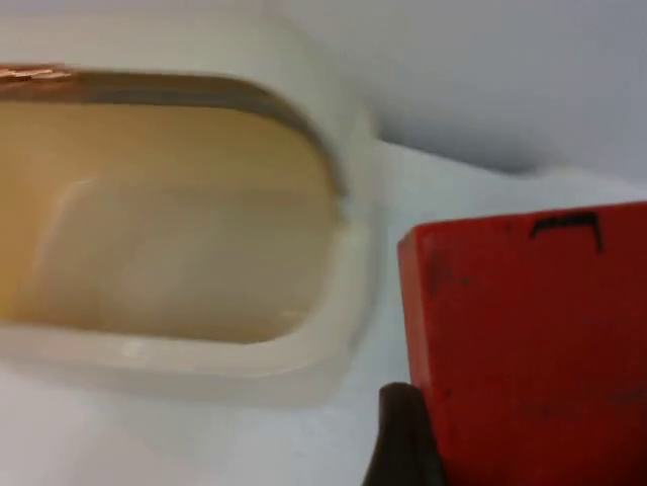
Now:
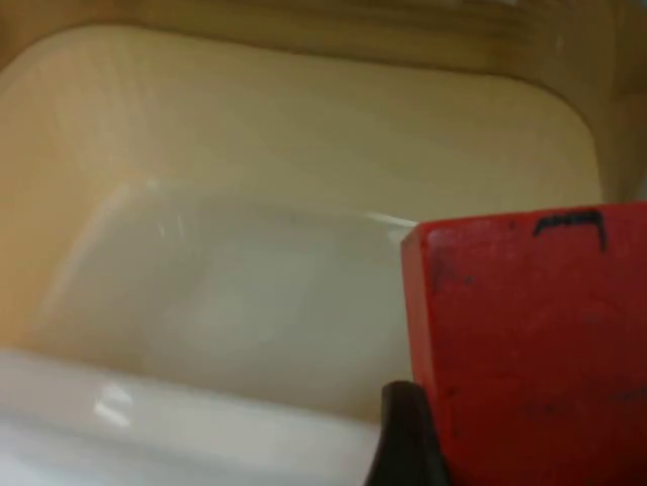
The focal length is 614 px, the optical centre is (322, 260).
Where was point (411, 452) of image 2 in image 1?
on the gripper
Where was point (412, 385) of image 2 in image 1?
on the gripper
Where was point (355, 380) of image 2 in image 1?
[258, 312]
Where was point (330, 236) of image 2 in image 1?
[245, 209]
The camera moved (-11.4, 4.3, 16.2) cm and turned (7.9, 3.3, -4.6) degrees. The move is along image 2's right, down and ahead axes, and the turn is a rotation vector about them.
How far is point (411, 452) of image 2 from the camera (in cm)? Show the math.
Match in image 1: it moves with the camera, so can't triangulate
Estimated depth ≈ 8.8 cm
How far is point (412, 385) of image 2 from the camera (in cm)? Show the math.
Match in image 1: it moves with the camera, so can't triangulate
Estimated depth ≈ 11.5 cm
